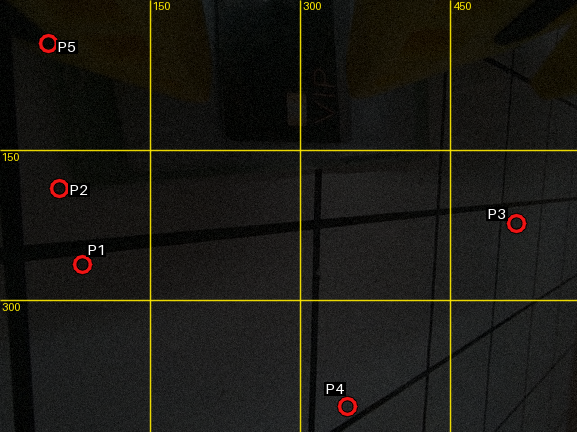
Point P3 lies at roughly 11.7 inches from the camera.
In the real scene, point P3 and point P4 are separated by 8.8 inches, point to point.
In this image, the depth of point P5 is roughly 2.4 inches.
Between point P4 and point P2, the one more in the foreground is point P2.
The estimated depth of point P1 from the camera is 3.7 inches.
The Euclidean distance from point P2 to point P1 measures 0.8 inches.
